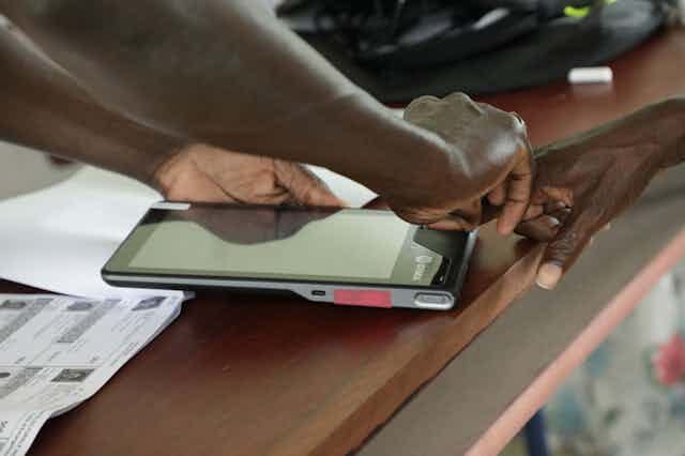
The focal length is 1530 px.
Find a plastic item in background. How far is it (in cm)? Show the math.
Pixel: (591, 75)
Endpoints: (568, 76), (612, 74)
Apparent size = sqrt((612 - 568)^2 + (76 - 74)^2) = 44 px
Physical size: about 3.7 cm
Depth = focal length * physical size / apparent size = 1530 * 3.7 / 44 = 128.7 cm
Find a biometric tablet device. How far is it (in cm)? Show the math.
Pixel: (294, 254)
Endpoints: (124, 244), (465, 263)
Apparent size = sqrt((465 - 124)^2 + (263 - 244)^2) = 342 px
Physical size: about 21.4 cm
Depth = focal length * physical size / apparent size = 1530 * 21.4 / 342 = 95.7 cm
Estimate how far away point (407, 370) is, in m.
0.864
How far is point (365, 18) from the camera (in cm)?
137.4
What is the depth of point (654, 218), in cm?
114.1
